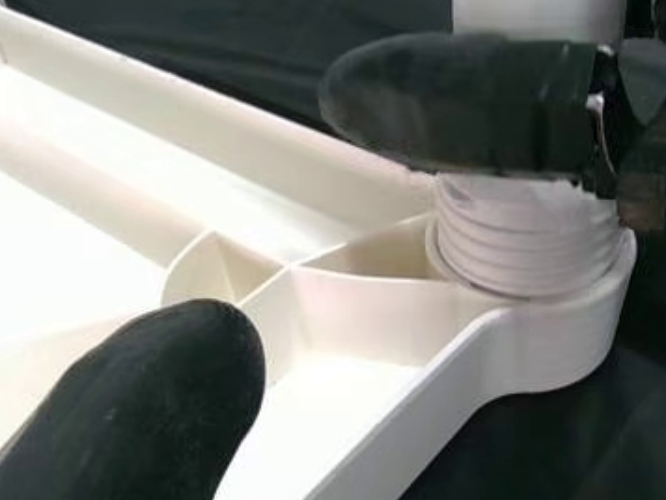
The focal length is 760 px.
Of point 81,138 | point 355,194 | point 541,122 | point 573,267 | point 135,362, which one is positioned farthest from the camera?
point 81,138

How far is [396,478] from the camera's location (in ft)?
0.534

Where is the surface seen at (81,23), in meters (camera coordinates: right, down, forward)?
(-0.112, -0.101, 0.358)

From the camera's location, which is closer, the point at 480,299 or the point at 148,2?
the point at 480,299

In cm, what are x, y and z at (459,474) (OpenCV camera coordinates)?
(3.0, 5.3, 17.3)

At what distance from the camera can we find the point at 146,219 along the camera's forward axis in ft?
0.788

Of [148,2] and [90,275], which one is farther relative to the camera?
[148,2]

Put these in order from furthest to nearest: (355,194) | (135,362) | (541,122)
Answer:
(355,194) > (541,122) > (135,362)

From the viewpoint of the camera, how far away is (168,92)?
0.276 metres

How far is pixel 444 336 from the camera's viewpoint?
18.6 centimetres

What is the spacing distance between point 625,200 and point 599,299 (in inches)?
2.41

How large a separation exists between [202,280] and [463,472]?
0.089 meters

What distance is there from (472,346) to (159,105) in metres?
0.165

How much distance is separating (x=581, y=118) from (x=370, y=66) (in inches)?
1.63

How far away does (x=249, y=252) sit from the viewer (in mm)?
207

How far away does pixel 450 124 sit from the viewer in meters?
0.133

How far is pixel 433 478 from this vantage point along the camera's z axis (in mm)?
174

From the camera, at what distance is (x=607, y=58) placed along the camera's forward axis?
125 mm

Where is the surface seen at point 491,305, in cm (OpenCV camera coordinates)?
(3.8, 1.3, 17.7)

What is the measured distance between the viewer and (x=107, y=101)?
30.5 cm

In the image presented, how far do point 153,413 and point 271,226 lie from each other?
0.171 metres

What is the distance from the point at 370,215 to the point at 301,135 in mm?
34

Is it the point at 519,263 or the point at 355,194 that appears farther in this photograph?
the point at 355,194
